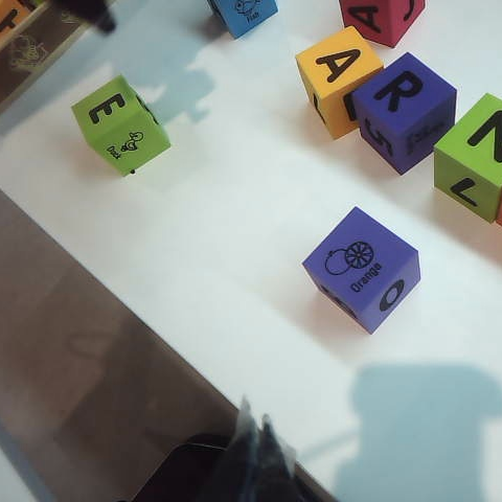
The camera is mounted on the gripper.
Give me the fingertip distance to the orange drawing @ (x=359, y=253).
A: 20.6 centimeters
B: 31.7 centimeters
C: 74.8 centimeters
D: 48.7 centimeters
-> A: 20.6 centimeters
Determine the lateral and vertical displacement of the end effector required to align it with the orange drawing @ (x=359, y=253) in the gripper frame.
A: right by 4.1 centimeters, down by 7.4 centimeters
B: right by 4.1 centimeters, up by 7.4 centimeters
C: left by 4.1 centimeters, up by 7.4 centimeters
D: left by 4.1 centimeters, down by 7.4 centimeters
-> A: right by 4.1 centimeters, down by 7.4 centimeters
